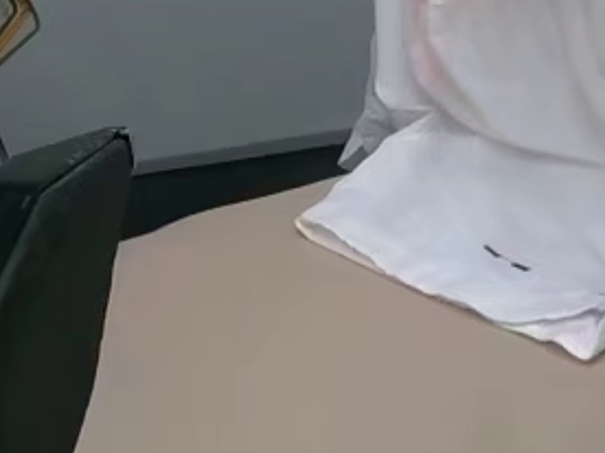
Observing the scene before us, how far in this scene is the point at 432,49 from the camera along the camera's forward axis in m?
0.627

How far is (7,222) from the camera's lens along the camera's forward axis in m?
0.074

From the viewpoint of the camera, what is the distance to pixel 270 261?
59.4 centimetres

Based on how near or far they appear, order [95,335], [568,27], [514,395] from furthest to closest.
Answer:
1. [568,27]
2. [514,395]
3. [95,335]

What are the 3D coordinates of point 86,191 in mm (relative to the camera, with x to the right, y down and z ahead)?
(-21, -4, 86)

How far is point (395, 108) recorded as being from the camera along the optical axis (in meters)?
0.691

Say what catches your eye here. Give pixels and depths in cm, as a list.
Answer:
- white shorts [514, 112]: 60.2 cm

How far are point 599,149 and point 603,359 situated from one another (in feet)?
0.621

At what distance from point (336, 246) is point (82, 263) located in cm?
50.4

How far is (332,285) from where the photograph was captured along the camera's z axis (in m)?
0.548

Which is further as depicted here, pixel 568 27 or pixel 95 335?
pixel 568 27

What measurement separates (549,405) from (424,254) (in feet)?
0.508

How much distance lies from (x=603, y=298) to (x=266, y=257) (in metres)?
0.230

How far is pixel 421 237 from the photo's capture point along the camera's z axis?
559 millimetres

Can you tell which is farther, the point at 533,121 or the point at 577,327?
the point at 533,121

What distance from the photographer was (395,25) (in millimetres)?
663

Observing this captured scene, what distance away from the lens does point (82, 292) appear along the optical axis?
0.084 meters

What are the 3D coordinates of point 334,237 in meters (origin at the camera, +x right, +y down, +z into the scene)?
(0.022, 0.006, 0.595)
